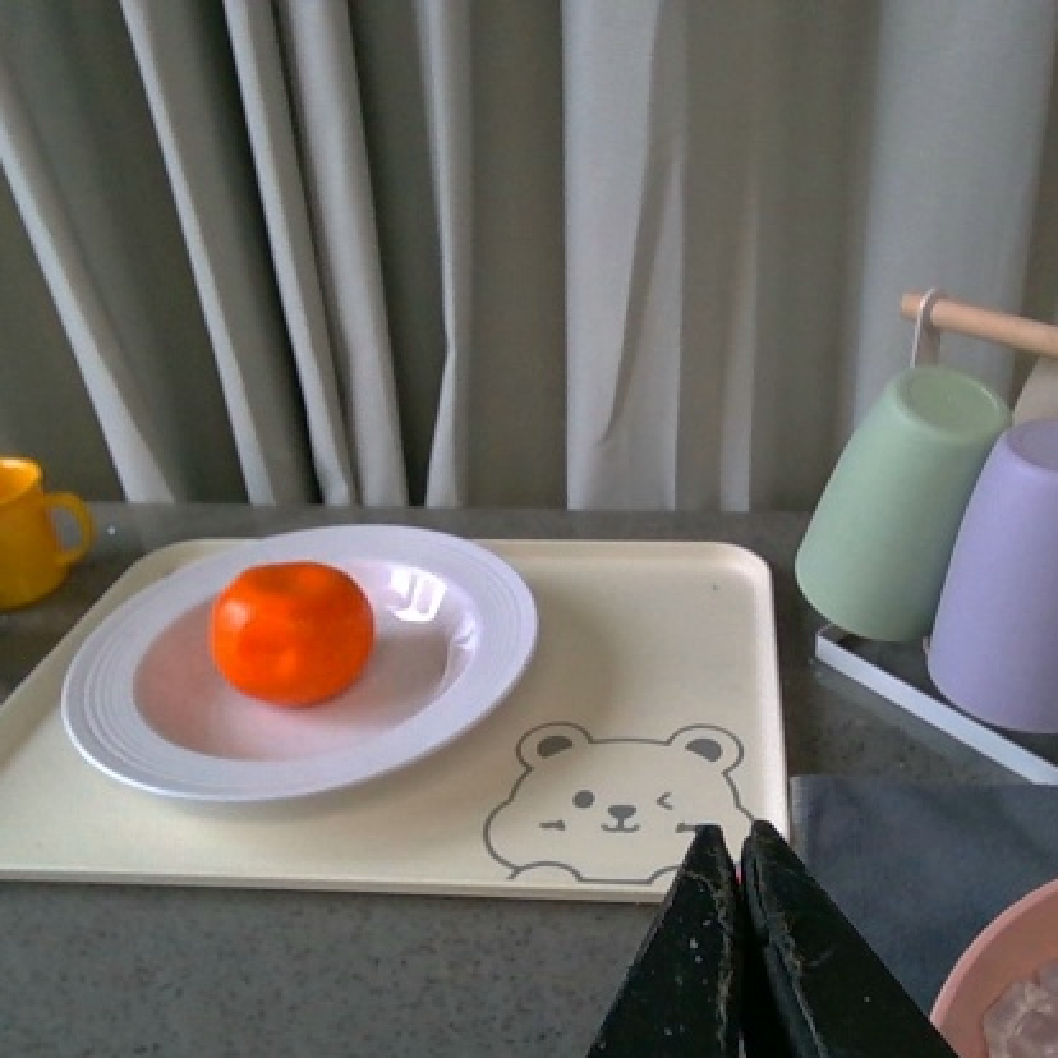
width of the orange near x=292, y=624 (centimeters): 7.2
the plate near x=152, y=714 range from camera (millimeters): 464
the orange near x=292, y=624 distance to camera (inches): 18.2
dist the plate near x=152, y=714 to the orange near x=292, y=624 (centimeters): 7.7
